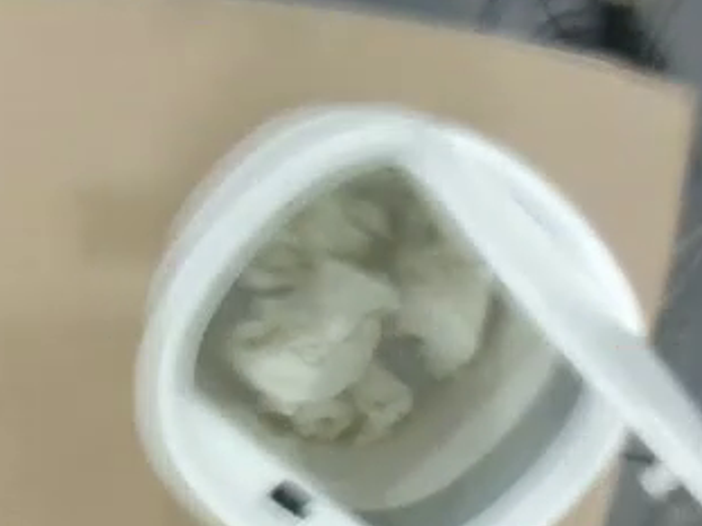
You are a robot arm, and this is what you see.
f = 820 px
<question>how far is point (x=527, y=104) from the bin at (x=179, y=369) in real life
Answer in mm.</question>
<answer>It comes to 208 millimeters.</answer>
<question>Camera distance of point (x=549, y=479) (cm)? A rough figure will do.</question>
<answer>Roughly 24 centimeters.</answer>
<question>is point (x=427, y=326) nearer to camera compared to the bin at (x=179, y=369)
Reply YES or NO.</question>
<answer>NO</answer>
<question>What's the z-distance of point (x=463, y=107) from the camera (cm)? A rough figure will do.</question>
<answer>I'd estimate 35 centimeters.</answer>
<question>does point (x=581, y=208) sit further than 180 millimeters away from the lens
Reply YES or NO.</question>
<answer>YES</answer>
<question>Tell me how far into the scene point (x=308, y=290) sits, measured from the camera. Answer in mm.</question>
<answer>It's roughly 306 millimeters from the lens.</answer>
